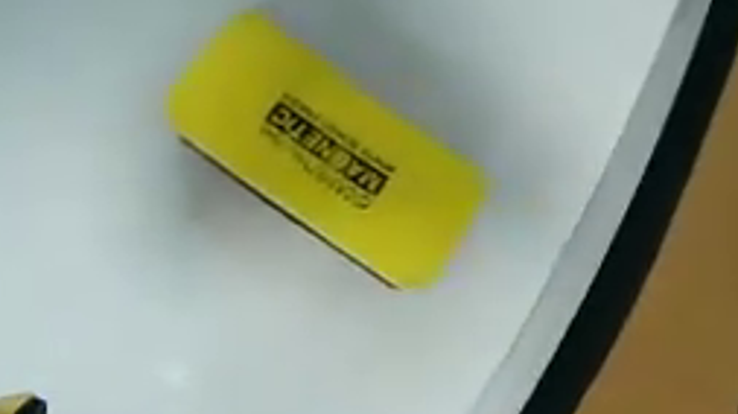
The yellow eraser at (258, 103): how wide (centimetres)?
approx. 4.9 cm
Before I go further, how long is the yellow eraser at (258, 103) (centimetres)?
approx. 10.9 cm
